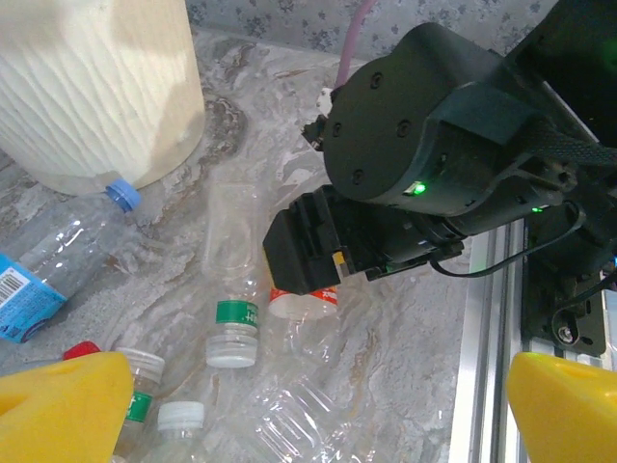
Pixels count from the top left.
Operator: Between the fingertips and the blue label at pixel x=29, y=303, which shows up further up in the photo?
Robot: The blue label at pixel x=29, y=303 is further up in the photo.
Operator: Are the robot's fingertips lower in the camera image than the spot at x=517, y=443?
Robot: No.
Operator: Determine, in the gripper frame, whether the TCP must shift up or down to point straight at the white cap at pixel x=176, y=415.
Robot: For pointing at the white cap at pixel x=176, y=415, the required vertical shift in the gripper frame is down.
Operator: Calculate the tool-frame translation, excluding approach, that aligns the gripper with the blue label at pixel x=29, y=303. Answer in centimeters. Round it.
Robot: In gripper coordinates, pointing the fingers straight at the blue label at pixel x=29, y=303 calls for a shift of 23 centimeters to the left and 11 centimeters down.
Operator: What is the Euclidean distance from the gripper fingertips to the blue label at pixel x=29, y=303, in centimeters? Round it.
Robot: About 31 centimeters from the blue label at pixel x=29, y=303.
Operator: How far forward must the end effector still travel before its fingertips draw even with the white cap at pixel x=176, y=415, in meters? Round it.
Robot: About 0.11 meters along the axis.
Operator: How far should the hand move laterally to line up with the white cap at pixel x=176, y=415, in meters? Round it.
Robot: Best guess: 0.10 meters to the left.
